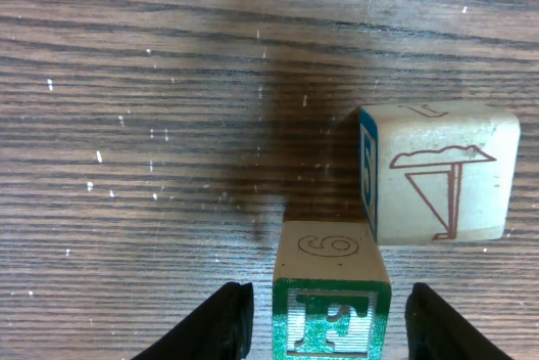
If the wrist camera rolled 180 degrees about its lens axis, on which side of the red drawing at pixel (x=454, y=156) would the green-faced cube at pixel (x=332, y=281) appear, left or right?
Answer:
right
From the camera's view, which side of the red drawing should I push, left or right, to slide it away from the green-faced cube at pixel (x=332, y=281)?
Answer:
left
